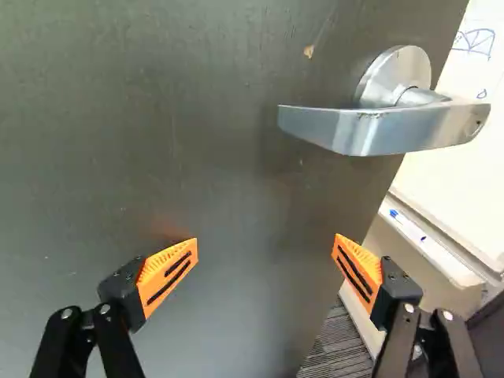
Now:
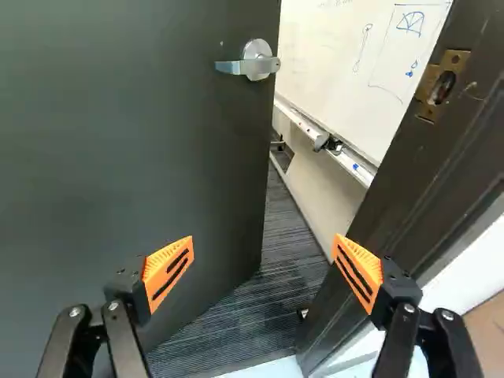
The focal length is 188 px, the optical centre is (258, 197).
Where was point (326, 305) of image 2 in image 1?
out of view
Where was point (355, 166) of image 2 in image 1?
[393, 213]
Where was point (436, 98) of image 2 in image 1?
out of view
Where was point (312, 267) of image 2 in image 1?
[330, 323]
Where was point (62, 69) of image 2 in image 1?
out of view
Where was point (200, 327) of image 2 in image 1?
out of view
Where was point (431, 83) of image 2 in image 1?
out of view
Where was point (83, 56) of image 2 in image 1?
out of view
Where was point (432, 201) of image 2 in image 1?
out of view
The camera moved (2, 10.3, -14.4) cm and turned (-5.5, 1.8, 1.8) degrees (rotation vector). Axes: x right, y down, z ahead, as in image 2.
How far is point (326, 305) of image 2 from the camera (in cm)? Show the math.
Match in image 1: out of view, so can't triangulate
Estimated depth ≈ 50.0 cm
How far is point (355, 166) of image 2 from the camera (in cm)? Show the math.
Match in image 1: (393, 213)
Lens distortion: small
Corrected for the turn = (393, 213) rotated by (5.5, -1.8, -1.8) degrees = (384, 191)
Parallax in x = 384 - 355 = 29 px
Pixels from centre = 384 - 258 = 126 px
Depth = (focal length * move right - pixels from centre * move ahead) / parallax = (188 * 2 - 126 * (-14.4)) / 29 = (376 - (-1814.4)) / 29 = 2190.4 / 29 = 75.5 cm
